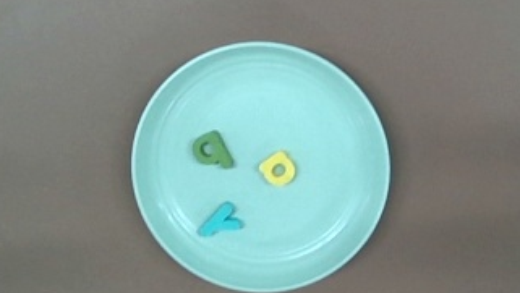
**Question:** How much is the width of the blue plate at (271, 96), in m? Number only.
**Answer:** 0.199

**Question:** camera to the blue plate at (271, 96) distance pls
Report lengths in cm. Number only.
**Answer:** 49.1

